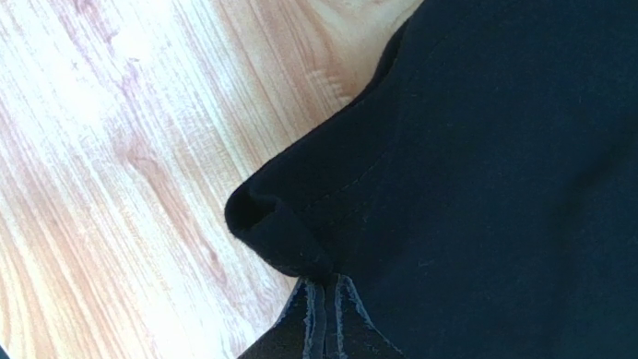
Operator: Estimate how far the surface at <303, 87> lies from the surface at <9, 223> in the physical scene. Answer in m.
Robot: 0.112 m
Operator: What distance separates the surface at <9, 223> from the camera, in m?
Robot: 0.208 m
Operator: how far is the surface at <546, 14> from the surface at <279, 131> in real life
Answer in m.
Robot: 0.103 m
Operator: If I'm looking through this camera, how far away is the surface at <279, 131>, in m?
Robot: 0.212 m
Operator: Depth reading at the surface at <336, 172>, in m?
Robot: 0.206 m
Operator: Report the point-to-point distance between the surface at <336, 172> and the surface at <104, 130>. Answer in m.
Robot: 0.080 m
Operator: Less than 0.3 m from the camera: is that where the surface at <303, 87> is? True or false?
Robot: True
Operator: Say whether the surface at <546, 14> is located less than 0.33 m from the camera that shot this. True or false?
Robot: True
